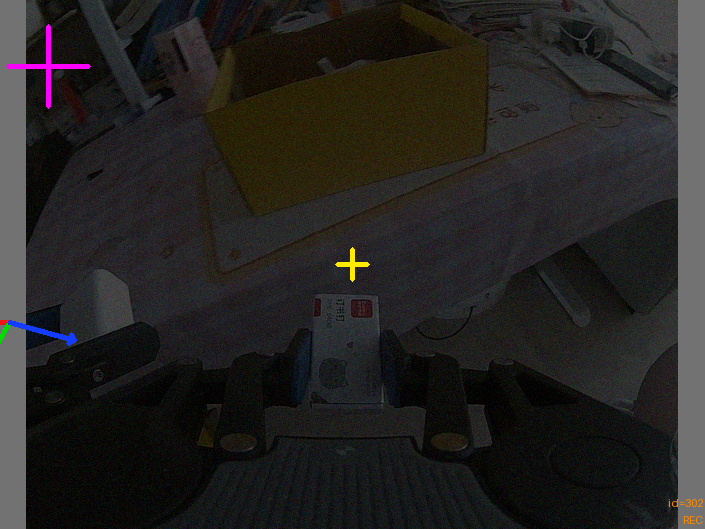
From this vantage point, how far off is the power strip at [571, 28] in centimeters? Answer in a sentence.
Its depth is about 44.7 centimeters.

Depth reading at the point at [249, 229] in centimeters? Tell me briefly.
Roughly 32.6 centimeters.

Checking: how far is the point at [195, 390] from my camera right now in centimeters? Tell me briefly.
Maybe 7.7 centimeters.

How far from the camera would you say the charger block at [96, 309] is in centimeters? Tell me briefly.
Roughly 13.3 centimeters.

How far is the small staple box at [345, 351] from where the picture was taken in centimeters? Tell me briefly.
12.5 centimeters.

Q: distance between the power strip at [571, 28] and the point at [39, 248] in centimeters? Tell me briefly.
Approximately 97.5 centimeters.

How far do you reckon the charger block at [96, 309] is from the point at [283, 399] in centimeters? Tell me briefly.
About 10.7 centimeters.

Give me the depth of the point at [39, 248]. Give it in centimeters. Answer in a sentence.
That's 40.5 centimeters.

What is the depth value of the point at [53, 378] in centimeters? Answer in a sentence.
The point at [53, 378] sits about 7.8 centimeters away.

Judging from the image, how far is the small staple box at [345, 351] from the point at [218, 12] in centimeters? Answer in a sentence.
That's roughly 81.2 centimeters.

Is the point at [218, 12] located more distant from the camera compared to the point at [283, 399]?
yes

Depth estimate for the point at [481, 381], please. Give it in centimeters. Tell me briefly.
Looks like 8.6 centimeters.

